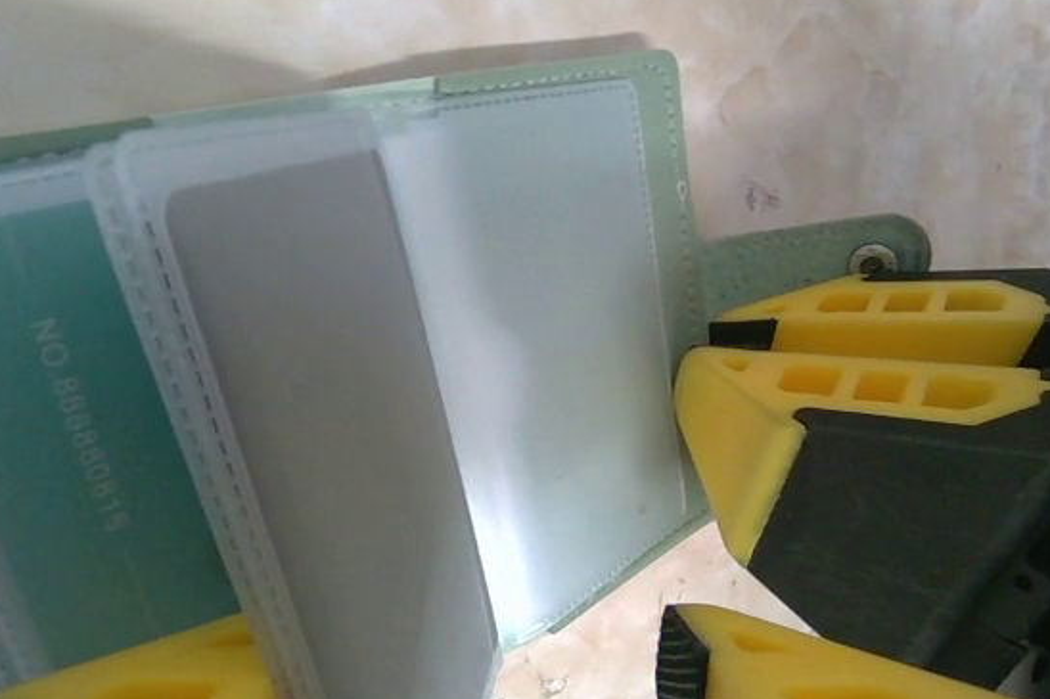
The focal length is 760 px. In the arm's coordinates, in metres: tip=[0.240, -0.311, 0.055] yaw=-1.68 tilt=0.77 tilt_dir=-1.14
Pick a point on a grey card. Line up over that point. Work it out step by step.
Grey card: at (336, 472)
Where the gripper would land: (434, 600)
Error right in the picture ~ -0.017 m
Error up in the picture ~ 0.021 m
Picture right, in the arm's axes = (cos(yaw), sin(yaw)) = (cos(-1.68), sin(-1.68)) = (-0.109, -0.994)
Picture up, in the arm's axes = (-sin(yaw), cos(yaw)) = (0.994, -0.109)
Move = error right * picture right + error up * picture up = -0.017 * (-0.109, -0.994) + 0.021 * (0.994, -0.109) = (0.023, 0.015) m
New position = tip + move = (0.240, -0.311) + (0.023, 0.015) = (0.263, -0.296) m
Distance to move = sqrt(0.023**2 + 0.015**2) = 0.027 m
Lined up to begin with (within 0.02 m)? 0.027 >= 0.02, so no
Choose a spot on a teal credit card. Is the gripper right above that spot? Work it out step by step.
Teal credit card: at (29, 414)
Where the gripper would land: (434, 600)
Error right in the picture ~ -0.045 m
Error up in the picture ~ 0.028 m
Picture right, in the arm's axes = (cos(yaw), sin(yaw)) = (cos(-1.68), sin(-1.68)) = (-0.109, -0.994)
Picture up, in the arm's axes = (-sin(yaw), cos(yaw)) = (0.994, -0.109)
Move = error right * picture right + error up * picture up = -0.045 * (-0.109, -0.994) + 0.028 * (0.994, -0.109) = (0.033, 0.042) m
New position = tip + move = (0.240, -0.311) + (0.033, 0.042) = (0.273, -0.269) m
Distance to move = sqrt(0.033**2 + 0.042**2) = 0.053 m
Lined up (within 0.02 m)? 0.053 >= 0.02, so no
